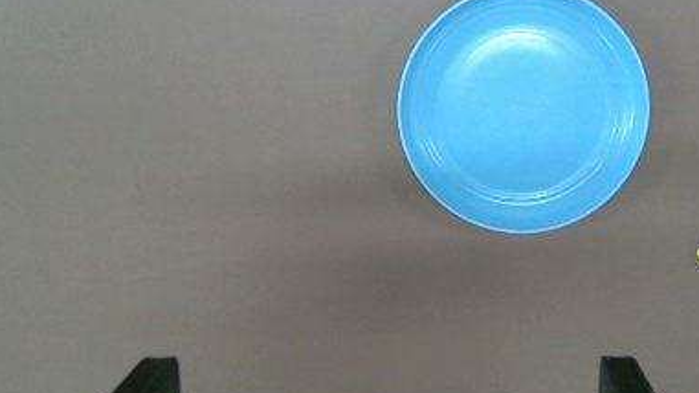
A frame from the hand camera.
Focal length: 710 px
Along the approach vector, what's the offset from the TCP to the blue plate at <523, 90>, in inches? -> Looks like 16.4 inches.
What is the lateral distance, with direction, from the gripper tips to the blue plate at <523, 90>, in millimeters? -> 80 millimeters to the right, roughly.
